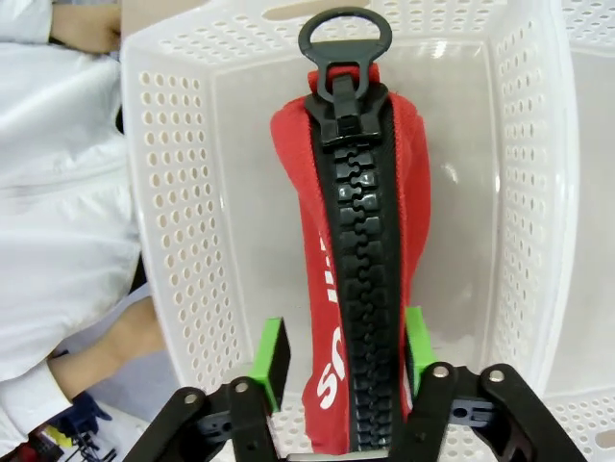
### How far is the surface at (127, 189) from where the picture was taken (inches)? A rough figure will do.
12 in

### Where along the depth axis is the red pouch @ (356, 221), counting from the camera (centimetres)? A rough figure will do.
12 cm

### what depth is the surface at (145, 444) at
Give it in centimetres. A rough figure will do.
8 cm

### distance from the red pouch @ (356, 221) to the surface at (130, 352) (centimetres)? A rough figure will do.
40 cm

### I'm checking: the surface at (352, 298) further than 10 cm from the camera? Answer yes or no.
yes

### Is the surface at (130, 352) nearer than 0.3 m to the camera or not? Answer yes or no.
no

